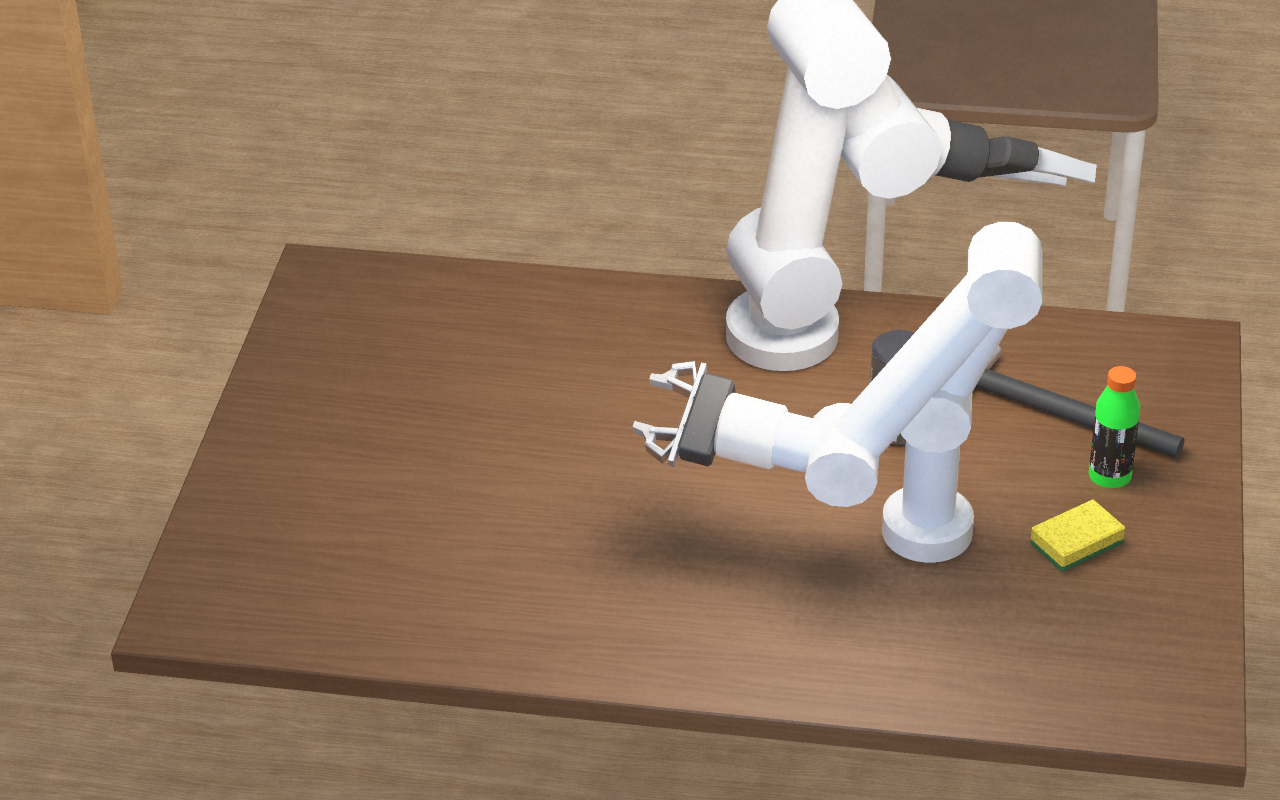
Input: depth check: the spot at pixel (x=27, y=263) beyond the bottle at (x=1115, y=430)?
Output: Yes.
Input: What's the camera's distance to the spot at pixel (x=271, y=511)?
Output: The depth is 313 cm.
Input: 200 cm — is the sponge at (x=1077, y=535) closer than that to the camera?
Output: No.
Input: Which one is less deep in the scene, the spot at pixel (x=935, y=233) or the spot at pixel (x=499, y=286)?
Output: Looks like the spot at pixel (x=499, y=286).
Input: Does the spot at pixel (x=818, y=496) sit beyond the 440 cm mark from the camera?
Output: No.
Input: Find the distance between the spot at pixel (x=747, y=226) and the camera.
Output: I'd say 329 cm.
